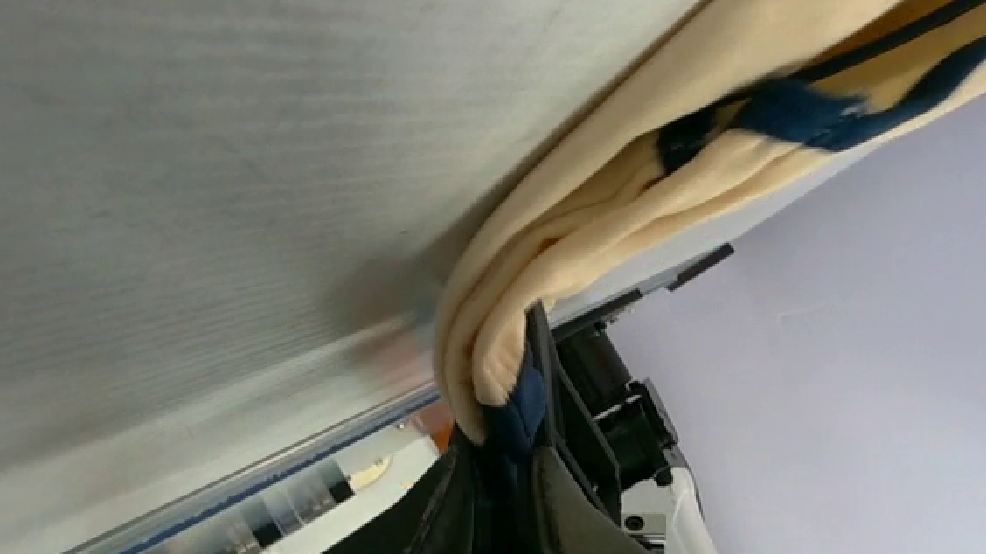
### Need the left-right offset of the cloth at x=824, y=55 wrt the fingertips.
5.0 cm to the right

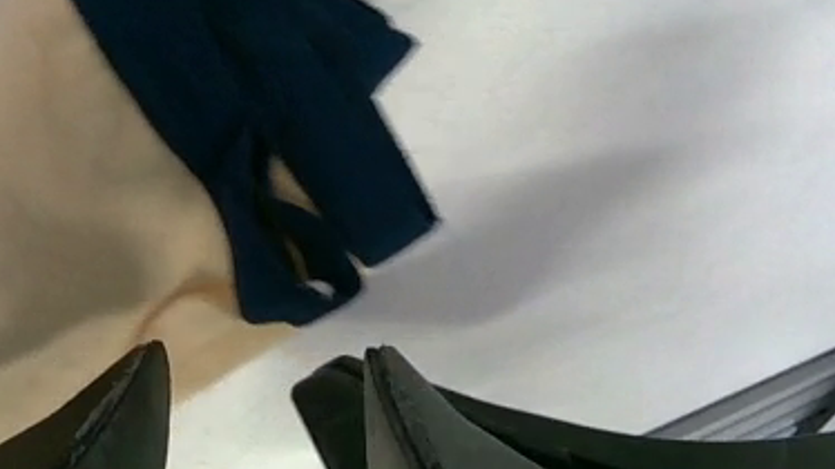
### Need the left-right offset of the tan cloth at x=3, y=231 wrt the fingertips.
4.2 cm to the left

